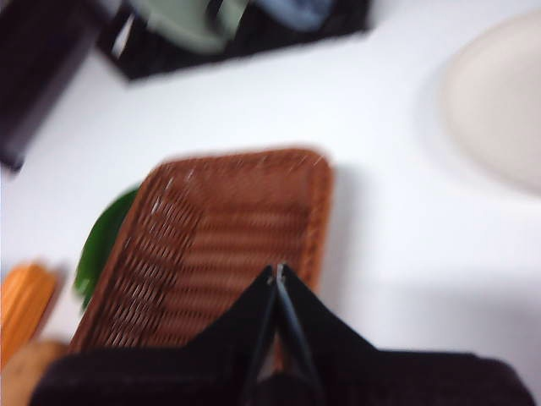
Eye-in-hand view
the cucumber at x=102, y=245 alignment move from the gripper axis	Left by 0.169 metres, then down by 0.102 metres
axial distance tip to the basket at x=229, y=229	0.223 metres
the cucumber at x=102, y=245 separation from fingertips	0.294 metres
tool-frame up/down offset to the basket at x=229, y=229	Down by 0.088 metres
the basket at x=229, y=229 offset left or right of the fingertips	Left by 0.046 metres
